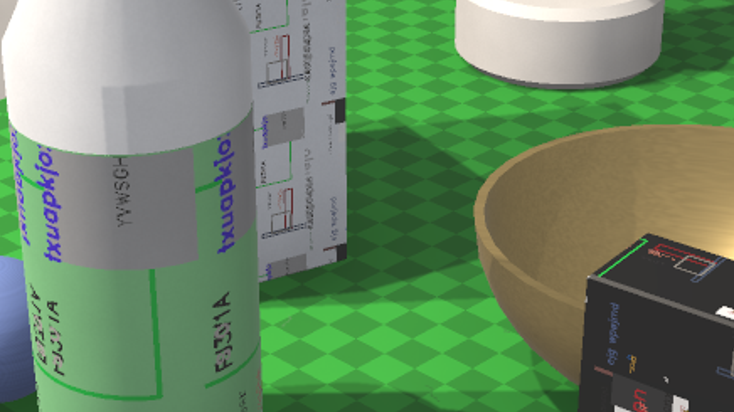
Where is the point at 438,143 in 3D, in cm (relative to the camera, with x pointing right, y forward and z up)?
(2.7, 67.4, 2.4)

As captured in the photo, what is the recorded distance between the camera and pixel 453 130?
26.96 inches

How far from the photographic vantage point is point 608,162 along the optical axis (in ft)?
1.852

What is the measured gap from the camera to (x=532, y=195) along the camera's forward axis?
1.802 feet

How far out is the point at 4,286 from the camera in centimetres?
49.0

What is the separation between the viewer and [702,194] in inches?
22.36

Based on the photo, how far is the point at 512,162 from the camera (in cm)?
54.1

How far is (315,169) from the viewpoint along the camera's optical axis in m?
0.568

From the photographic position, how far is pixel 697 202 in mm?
568

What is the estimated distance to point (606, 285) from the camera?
40.7 cm
